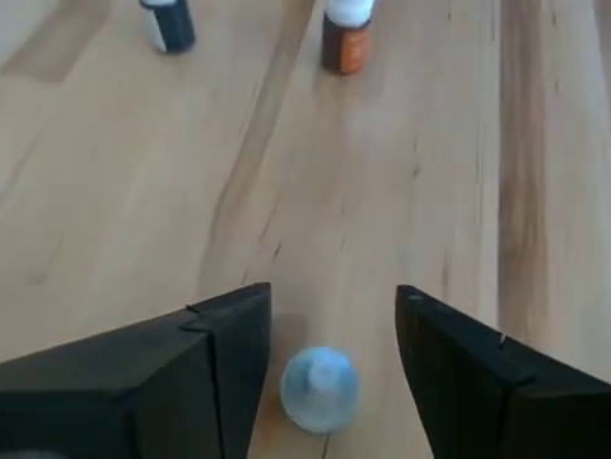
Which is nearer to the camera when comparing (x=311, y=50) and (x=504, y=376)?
(x=504, y=376)

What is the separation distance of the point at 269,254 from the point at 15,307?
0.08 m

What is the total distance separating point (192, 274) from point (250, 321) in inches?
2.21

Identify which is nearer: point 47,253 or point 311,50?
point 47,253

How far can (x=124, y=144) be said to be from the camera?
0.16 meters

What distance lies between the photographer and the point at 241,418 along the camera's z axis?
2.92 inches

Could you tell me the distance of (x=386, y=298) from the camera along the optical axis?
13.2 cm

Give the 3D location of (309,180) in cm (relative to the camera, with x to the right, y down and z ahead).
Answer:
(0.2, -1.8, 15.2)

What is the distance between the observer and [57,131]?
16.1 cm

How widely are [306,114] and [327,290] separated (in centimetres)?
7.4

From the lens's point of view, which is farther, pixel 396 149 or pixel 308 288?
pixel 396 149

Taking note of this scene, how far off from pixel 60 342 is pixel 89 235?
0.04 metres

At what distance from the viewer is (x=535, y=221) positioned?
0.15 metres

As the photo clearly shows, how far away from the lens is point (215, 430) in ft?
0.20

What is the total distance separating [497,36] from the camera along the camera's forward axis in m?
0.19

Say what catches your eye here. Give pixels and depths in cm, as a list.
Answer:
- dark bottle [167,23]: 17.0 cm
- brown bottle [348,36]: 16.3 cm

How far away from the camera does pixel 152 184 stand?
0.15m

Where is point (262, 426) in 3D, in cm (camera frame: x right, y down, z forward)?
(-1.2, 5.5, 11.4)
